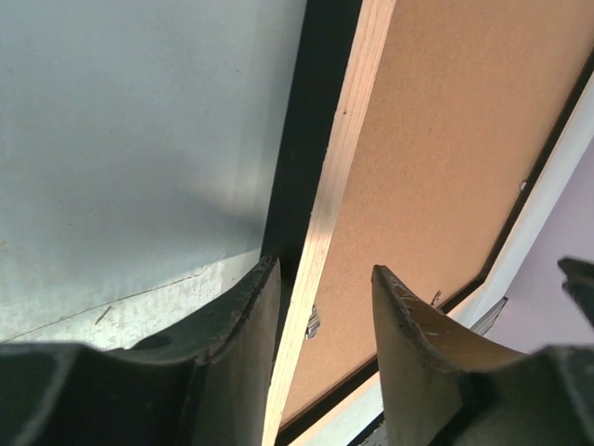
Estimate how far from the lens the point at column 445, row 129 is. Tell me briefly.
Estimated at 211 millimeters.
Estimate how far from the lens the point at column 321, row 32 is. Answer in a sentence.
It's about 115 millimeters away.
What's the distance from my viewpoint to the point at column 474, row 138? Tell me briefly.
Somewhere near 249 millimeters.
